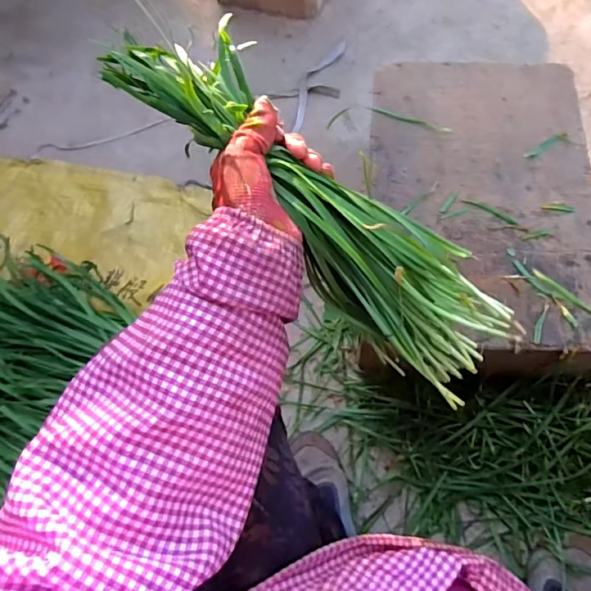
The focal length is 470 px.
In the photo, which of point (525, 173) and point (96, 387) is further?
point (525, 173)

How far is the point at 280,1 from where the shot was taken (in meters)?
0.921

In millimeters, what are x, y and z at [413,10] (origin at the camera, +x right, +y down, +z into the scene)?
(261, -628, 932)

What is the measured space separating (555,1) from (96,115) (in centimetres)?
99.0

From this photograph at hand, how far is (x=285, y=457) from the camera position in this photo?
15.53 inches

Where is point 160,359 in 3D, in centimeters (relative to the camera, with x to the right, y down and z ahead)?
(-8.0, 3.6, 29.6)

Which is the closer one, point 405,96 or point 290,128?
point 405,96

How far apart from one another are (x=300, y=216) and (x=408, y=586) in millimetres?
276

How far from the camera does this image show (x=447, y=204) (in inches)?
22.52

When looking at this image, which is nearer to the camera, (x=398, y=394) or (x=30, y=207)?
(x=398, y=394)

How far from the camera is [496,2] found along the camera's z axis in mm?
911

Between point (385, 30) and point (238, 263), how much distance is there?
2.835 feet

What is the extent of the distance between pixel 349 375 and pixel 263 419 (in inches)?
16.21

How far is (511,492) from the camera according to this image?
638 mm

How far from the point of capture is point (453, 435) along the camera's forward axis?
64.1 centimetres

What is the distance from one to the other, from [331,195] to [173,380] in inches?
6.57

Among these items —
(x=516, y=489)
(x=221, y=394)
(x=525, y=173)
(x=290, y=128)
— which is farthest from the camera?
(x=290, y=128)

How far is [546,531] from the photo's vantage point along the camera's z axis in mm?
610

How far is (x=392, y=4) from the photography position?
941 millimetres

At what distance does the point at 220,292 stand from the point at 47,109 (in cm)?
87.2

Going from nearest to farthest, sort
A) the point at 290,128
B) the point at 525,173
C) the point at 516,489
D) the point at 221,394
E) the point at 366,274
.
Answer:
the point at 221,394, the point at 366,274, the point at 525,173, the point at 516,489, the point at 290,128

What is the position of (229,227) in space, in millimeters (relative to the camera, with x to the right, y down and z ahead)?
(-41, -45, 301)

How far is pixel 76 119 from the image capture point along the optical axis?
0.926 metres
